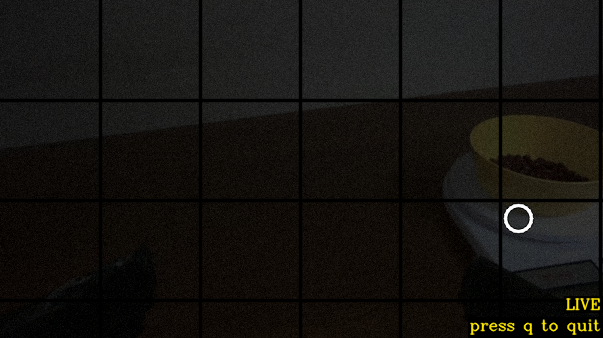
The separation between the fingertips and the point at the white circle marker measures 10.2 inches.
